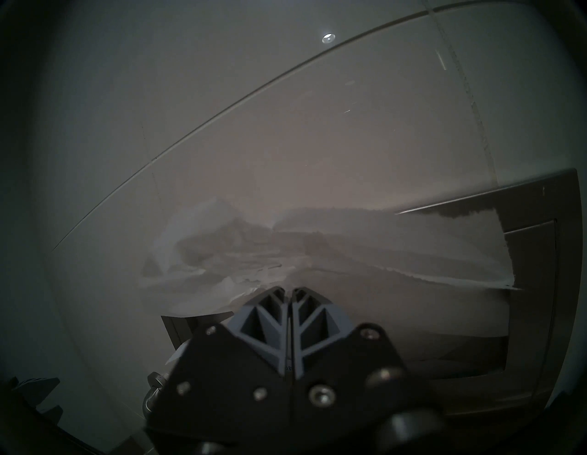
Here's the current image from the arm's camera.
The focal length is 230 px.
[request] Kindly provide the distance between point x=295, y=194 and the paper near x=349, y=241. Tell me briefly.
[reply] About 5.5 cm apart.
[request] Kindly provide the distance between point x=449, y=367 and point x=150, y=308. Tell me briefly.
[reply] About 36.9 cm apart.
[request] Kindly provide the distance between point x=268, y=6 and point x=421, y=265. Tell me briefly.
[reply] About 22.7 cm apart.
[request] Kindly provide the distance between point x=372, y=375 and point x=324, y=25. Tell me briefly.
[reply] About 20.2 cm apart.
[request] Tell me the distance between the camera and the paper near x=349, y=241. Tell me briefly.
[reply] Approximately 15.3 cm.
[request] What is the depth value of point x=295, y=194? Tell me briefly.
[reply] 17.5 cm, roughly.
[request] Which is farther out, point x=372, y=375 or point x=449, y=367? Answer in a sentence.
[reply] Point x=449, y=367, it's more distant.
